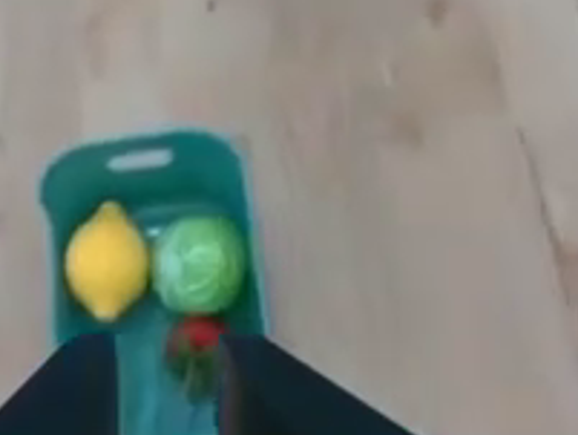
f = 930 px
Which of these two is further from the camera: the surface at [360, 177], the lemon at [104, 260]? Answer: The surface at [360, 177] is deeper.
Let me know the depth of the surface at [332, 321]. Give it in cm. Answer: Close to 48.0 centimetres.
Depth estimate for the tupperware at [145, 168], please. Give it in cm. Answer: About 47.5 centimetres from the camera.
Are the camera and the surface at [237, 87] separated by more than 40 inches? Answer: No
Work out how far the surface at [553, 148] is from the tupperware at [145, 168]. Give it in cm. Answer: Looks like 21.2 centimetres.
